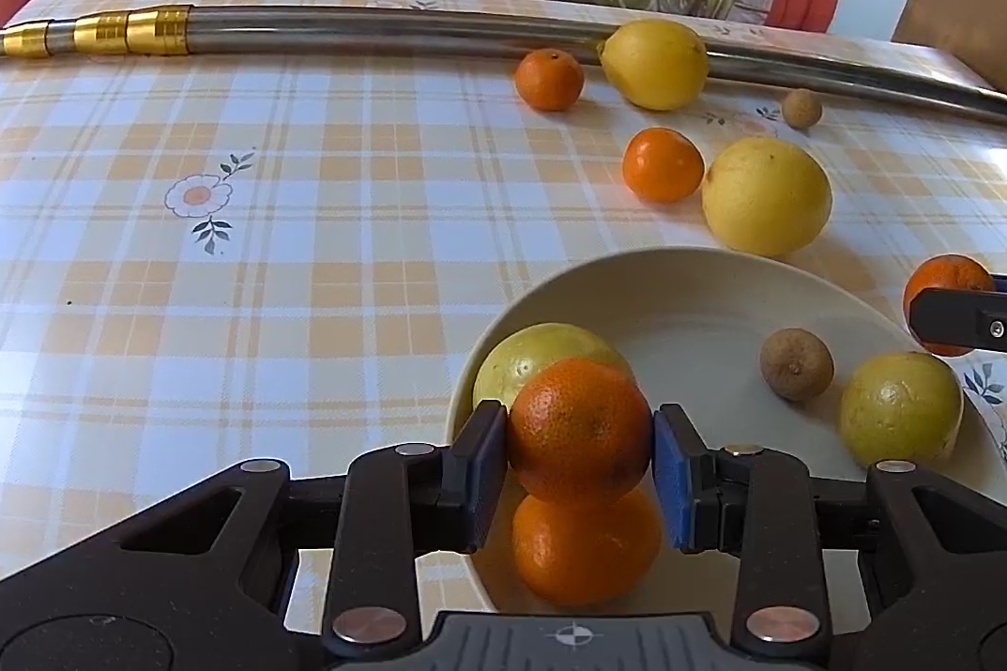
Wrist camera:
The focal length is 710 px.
<question>Were both items moved onto the same ray from the camera without changing their distances, which would be the occluder, the small brown fruit located at (x=794, y=360) or the orange located at (x=580, y=419)?</question>
<answer>the orange</answer>
<question>If a scanner swept across the photo starting from its left edge, which would it reach first, the mandarin located at (x=951, y=271) or the orange located at (x=580, y=419)?</question>
<answer>the orange</answer>
<question>With depth measured from the camera, does `depth(the mandarin located at (x=951, y=271)) < depth(the orange located at (x=580, y=419))` hold?</question>
<answer>no</answer>
<question>Which side of the frame, left or right, is free of the cream plate located at (x=690, y=318)?</question>
<answer>left</answer>
<question>Should I tell a person facing the camera to turn to their right from the mandarin located at (x=951, y=271) to find the orange located at (x=580, y=419)?</question>
<answer>yes</answer>
